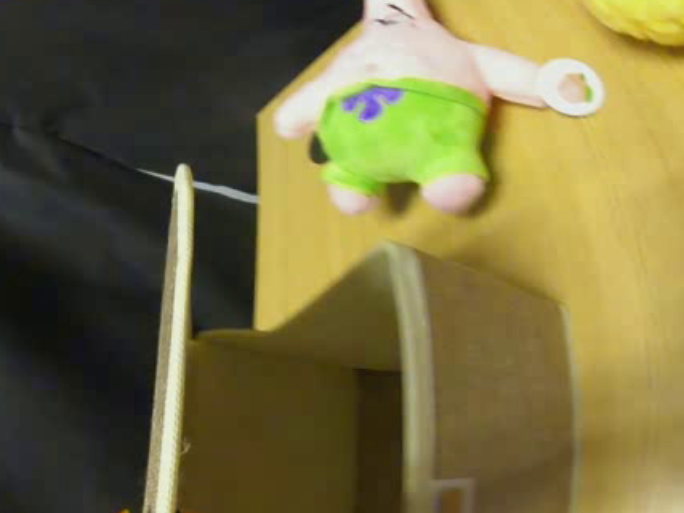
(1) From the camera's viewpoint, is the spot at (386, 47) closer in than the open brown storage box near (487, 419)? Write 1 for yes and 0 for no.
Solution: 0
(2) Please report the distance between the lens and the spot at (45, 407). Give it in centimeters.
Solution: Roughly 77.8cm.
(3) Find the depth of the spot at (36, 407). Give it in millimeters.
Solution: Roughly 767mm.
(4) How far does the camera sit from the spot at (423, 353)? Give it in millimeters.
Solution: Roughly 218mm.
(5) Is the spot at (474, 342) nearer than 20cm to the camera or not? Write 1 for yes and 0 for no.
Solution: 0
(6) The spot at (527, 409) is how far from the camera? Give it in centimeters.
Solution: Roughly 26.9cm.
